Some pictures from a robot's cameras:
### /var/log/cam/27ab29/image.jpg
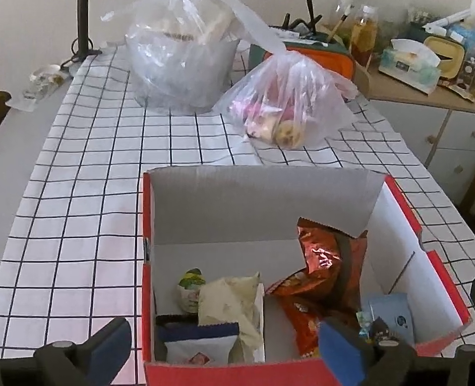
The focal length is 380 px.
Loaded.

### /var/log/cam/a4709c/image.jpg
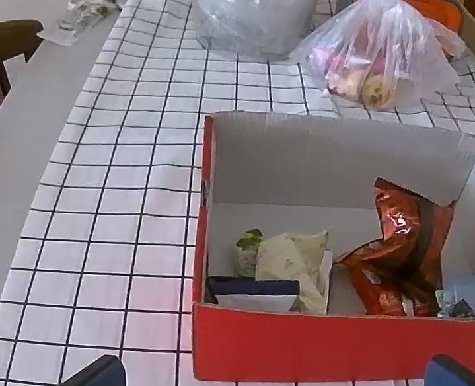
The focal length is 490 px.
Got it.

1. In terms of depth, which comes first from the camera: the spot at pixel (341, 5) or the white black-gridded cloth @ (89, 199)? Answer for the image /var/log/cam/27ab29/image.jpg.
the white black-gridded cloth @ (89, 199)
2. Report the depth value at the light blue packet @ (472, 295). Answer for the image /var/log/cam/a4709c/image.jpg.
about 38.2 cm
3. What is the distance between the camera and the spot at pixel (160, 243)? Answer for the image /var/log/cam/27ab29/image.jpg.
about 42.6 cm
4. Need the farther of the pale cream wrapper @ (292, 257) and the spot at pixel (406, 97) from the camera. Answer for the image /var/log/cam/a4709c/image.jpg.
the spot at pixel (406, 97)
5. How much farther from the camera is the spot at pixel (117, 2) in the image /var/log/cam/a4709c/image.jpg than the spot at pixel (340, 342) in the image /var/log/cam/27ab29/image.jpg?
75.4 cm
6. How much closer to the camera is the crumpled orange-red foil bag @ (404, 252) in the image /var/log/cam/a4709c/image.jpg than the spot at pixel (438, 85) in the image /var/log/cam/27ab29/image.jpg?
61.8 cm
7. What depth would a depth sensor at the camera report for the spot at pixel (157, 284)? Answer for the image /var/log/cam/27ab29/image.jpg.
about 38.7 cm
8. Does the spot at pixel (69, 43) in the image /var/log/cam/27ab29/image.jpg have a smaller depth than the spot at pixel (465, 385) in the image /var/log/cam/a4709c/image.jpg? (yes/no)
no
